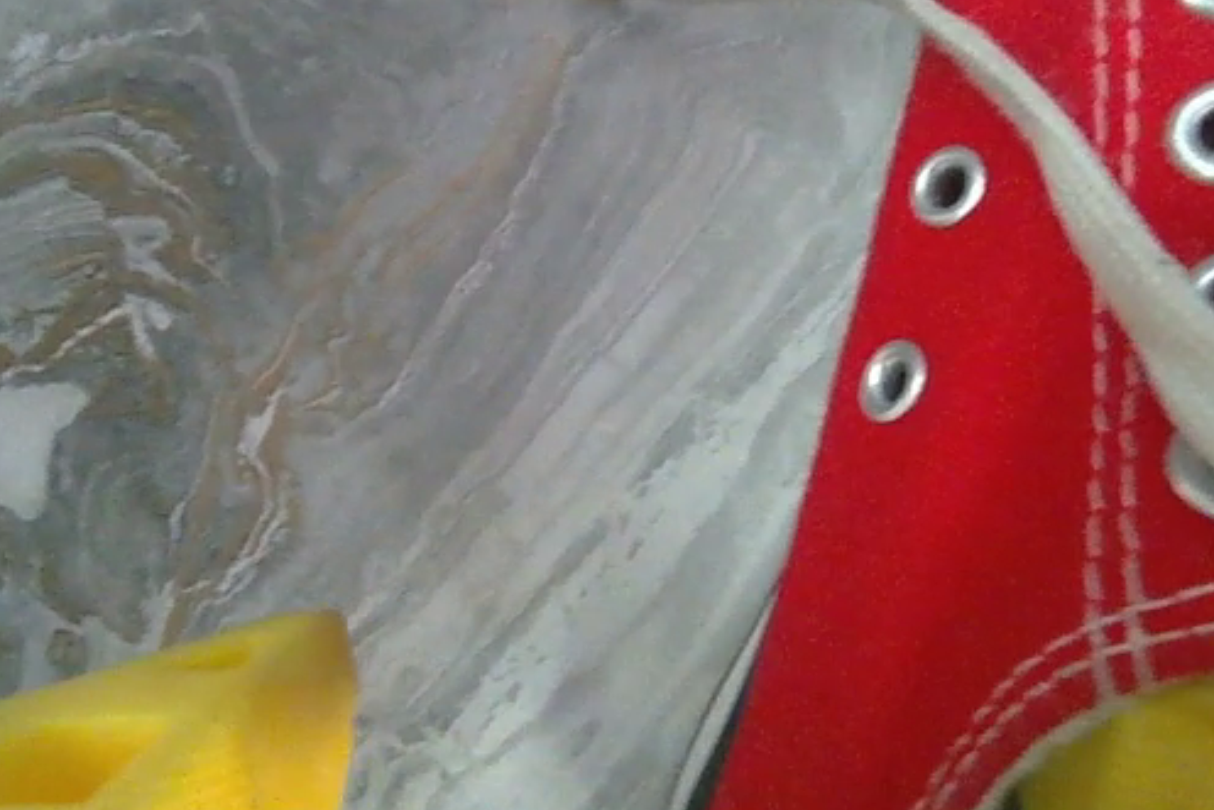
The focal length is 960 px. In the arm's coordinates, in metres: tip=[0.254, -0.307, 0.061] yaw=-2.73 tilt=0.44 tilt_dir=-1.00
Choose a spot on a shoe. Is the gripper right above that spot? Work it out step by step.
Shoe: pixel (1122, 439)
Where the gripper would land: (689, 539)
Offset right in the picture: about 0.036 m
Offset up in the picture: about 0.023 m
Picture right, in the arm's axes = (cos(yaw), sin(yaw)) = (cos(-2.73), sin(-2.73)) = (-0.916, -0.400)
Picture up, in the arm's axes = (-sin(yaw), cos(yaw)) = (0.400, -0.916)
Move = offset right * picture right + offset up * picture up = 0.036 * (-0.916, -0.400) + 0.023 * (0.400, -0.916) = (-0.024, -0.035) m
New position = tip + move = (0.254, -0.307) + (-0.024, -0.035) = (0.230, -0.342) m
Length of the move = sqrt((-0.024)^2 + (-0.035)^2) = 0.042 m
Lined up (within 0.02 m)? 0.042 >= 0.02, so no
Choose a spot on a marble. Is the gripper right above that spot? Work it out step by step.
Marble: pixel (329, 258)
Where the gripper would land: (689, 539)
Offset right in the picture: about -0.051 m
Offset up in the picture: about 0.040 m
Picture right, in the arm's axes = (cos(yaw), sin(yaw)) = (cos(-2.73), sin(-2.73)) = (-0.916, -0.400)
Picture up, in the arm's axes = (-sin(yaw), cos(yaw)) = (0.400, -0.916)
Move = offset right * picture right + offset up * picture up = -0.051 * (-0.916, -0.400) + 0.040 * (0.400, -0.916) = (0.063, -0.016) m
New position = tip + move = (0.254, -0.307) + (0.063, -0.016) = (0.317, -0.323) m
Length of the move = sqrt(0.063^2 + (-0.016)^2) = 0.065 m
Lined up (within 0.02 m)? 0.065 >= 0.02, so no
